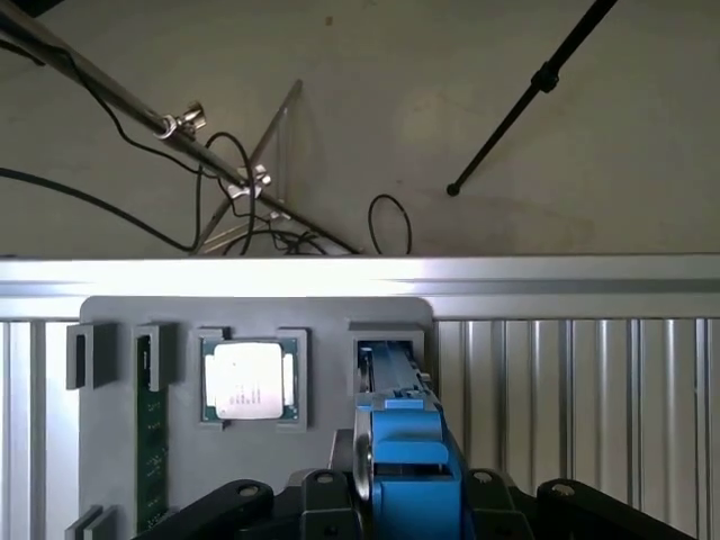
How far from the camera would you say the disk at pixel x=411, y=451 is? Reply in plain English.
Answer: Roughly 3.9 inches.
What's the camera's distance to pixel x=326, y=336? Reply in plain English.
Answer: Roughly 10.1 inches.
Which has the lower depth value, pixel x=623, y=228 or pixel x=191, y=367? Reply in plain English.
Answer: Should be pixel x=191, y=367.
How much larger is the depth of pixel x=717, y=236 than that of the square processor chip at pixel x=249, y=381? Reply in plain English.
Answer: Roughly 32.4 inches farther from the camera.
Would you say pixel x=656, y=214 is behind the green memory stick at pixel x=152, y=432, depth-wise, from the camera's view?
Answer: Yes.
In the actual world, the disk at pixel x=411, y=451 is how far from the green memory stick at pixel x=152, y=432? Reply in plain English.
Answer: Approximately 7.7 inches.
